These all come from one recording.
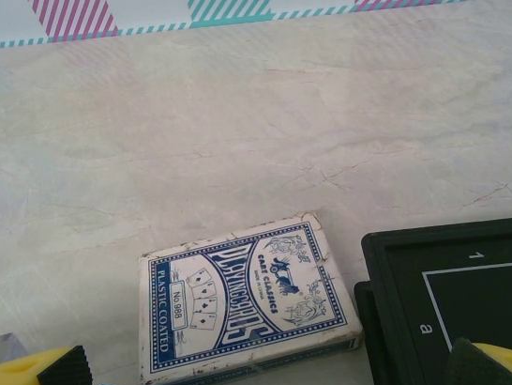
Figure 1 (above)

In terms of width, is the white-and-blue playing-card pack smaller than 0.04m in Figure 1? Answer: No.
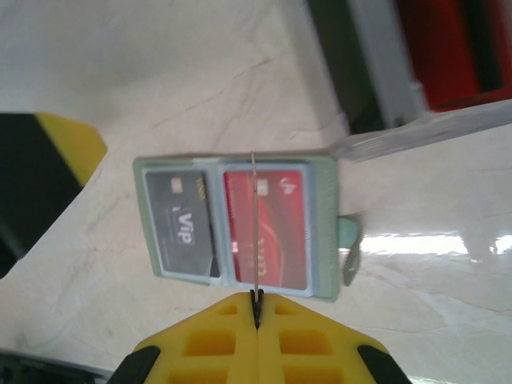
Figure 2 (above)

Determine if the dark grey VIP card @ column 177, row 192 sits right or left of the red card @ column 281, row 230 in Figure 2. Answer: Left.
